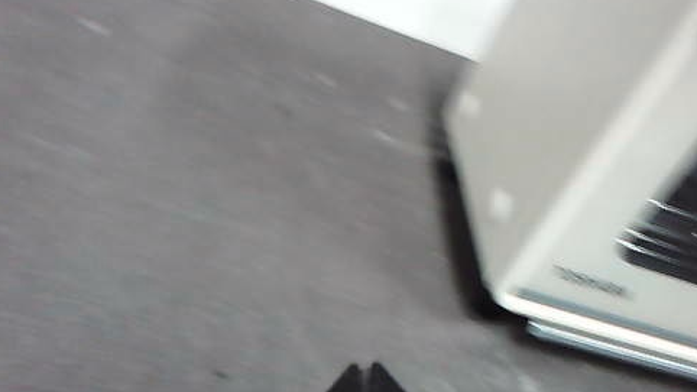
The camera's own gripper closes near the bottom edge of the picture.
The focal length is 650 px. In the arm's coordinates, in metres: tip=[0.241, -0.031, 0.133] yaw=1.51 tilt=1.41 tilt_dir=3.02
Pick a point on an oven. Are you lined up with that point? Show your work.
Oven: at (644, 151)
Where the gripper would land if lowered vertically: below the image
Error right in the image ~ 0.118 m
Error up in the image ~ 0.163 m
Image right, in the arm's axes = (cos(yaw), sin(yaw)) = (cos(1.51), sin(1.51)) = (0.061, 0.998)
Image up, in the arm's axes = (-sin(yaw), cos(yaw)) = (-0.998, 0.061)
Move = error right * image right + error up * image up = 0.118 * (0.061, 0.998) + 0.163 * (-0.998, 0.061) = (-0.155, 0.128) m
Goal = tip + move = (0.241, -0.031) + (-0.155, 0.128) = (0.086, 0.097) m
Distance to move = sqrt((-0.155)**2 + 0.128**2) = 0.201 m
Lined up (within 0.02 m)? 0.201 >= 0.02, so no
